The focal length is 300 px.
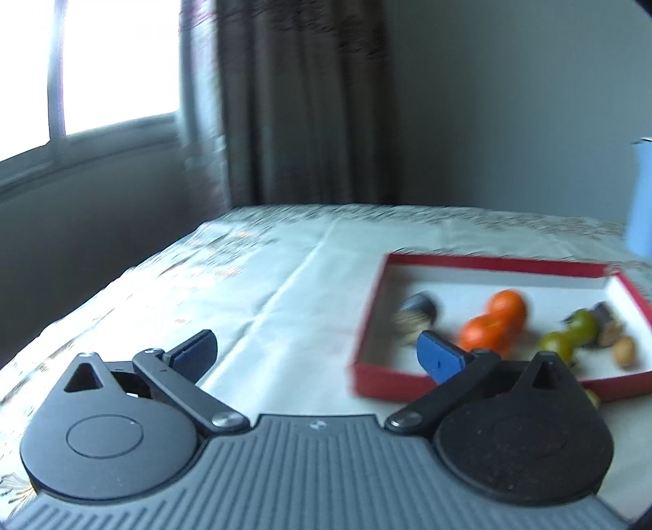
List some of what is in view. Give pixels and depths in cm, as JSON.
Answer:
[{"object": "blurred dark round fruit", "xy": [420, 310], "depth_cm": 23.9}, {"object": "shallow red box", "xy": [387, 383], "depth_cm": 18.6}]

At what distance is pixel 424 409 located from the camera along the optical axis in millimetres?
64

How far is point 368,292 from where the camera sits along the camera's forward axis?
335mm

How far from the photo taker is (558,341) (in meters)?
0.177

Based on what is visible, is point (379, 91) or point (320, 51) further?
point (379, 91)

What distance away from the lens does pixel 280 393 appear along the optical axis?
8.39 inches

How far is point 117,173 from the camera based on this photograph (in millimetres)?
676

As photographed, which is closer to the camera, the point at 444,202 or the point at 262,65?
the point at 262,65

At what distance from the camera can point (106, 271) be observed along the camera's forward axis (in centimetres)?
69.8

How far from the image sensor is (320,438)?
5.5 centimetres

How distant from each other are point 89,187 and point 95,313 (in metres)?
0.504

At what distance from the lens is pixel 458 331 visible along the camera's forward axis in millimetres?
253

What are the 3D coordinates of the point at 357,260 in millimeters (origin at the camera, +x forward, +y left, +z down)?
(411, -54, 2)

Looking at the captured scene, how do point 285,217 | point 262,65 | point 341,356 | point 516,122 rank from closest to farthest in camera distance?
point 341,356 → point 285,217 → point 262,65 → point 516,122

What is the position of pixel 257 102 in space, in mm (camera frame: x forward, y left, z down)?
(709, 156, -406)

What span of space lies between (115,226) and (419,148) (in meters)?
1.182

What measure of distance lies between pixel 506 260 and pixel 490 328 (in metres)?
0.143

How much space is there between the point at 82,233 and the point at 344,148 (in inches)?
33.95
